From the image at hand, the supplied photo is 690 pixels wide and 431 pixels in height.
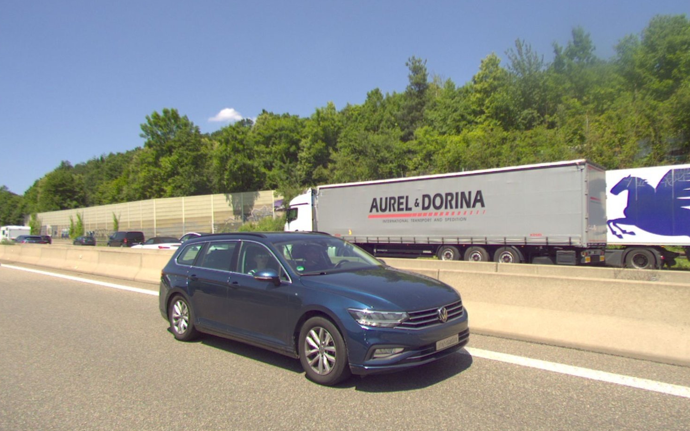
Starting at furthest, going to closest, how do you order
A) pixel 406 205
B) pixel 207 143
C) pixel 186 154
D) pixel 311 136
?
pixel 207 143 → pixel 186 154 → pixel 311 136 → pixel 406 205

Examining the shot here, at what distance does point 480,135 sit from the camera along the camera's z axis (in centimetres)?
3835

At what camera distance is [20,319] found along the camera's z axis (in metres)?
8.21

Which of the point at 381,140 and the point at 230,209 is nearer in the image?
the point at 381,140

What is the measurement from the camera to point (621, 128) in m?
32.5

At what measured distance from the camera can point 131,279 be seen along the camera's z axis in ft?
46.4

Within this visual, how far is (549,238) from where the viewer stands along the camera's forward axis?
644 inches

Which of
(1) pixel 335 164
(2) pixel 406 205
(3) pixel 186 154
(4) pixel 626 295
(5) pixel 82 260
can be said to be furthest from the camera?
(3) pixel 186 154

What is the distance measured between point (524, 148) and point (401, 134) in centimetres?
1203

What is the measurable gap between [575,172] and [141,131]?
6310 centimetres

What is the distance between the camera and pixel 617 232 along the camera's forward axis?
1483cm

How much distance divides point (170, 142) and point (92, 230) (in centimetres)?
2472

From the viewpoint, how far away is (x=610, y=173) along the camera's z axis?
49.4 ft

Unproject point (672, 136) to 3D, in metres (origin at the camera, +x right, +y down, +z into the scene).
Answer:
(22.89, -5.34, 31.52)

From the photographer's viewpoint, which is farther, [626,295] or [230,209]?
[230,209]

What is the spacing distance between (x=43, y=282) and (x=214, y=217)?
4459cm

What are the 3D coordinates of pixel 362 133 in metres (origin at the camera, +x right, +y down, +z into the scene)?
(1.76, -7.87, 46.16)

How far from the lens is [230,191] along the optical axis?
6056 cm

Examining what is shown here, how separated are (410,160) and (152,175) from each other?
37.8 meters

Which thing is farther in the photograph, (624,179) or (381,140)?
(381,140)

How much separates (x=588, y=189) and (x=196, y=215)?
51257 mm

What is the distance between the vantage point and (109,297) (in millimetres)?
10933

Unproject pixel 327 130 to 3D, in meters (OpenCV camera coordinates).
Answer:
(-1.97, -9.68, 55.08)
